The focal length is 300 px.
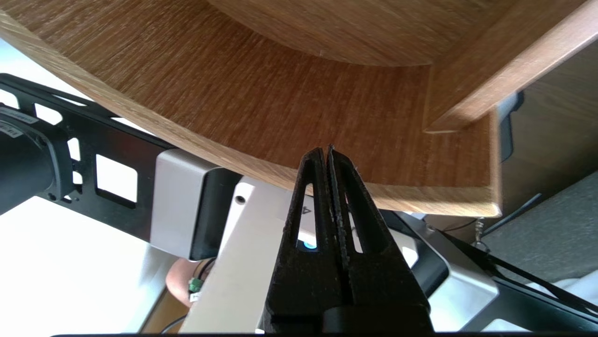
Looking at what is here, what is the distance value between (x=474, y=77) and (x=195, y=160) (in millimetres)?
254

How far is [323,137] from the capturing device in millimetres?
184

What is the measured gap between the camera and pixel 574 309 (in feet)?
0.991

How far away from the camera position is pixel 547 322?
1.026 ft

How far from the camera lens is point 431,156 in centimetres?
15.6

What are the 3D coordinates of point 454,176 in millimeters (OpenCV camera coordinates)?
(74, 3, 143)

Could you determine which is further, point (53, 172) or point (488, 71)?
point (53, 172)

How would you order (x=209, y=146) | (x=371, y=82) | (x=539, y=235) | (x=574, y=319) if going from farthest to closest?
(x=539, y=235)
(x=574, y=319)
(x=371, y=82)
(x=209, y=146)

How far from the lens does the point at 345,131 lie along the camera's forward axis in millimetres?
185

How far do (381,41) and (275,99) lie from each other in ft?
0.271

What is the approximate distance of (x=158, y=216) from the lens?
0.346 metres

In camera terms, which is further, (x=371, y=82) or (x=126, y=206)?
(x=126, y=206)

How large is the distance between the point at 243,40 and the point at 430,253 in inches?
10.66

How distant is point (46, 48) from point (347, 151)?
0.174 meters

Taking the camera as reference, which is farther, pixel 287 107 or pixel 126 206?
pixel 126 206

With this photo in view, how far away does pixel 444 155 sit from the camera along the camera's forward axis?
0.503ft

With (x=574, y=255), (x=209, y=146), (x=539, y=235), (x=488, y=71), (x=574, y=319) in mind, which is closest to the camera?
(x=488, y=71)

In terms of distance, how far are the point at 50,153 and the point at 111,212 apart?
0.094 metres

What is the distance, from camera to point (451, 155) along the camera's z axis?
0.497 feet

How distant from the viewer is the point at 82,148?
0.329 meters

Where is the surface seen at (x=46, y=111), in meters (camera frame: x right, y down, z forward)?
(-0.268, -0.062, 0.314)

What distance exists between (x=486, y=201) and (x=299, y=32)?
168mm

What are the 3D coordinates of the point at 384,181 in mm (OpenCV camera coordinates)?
(44, 6, 156)
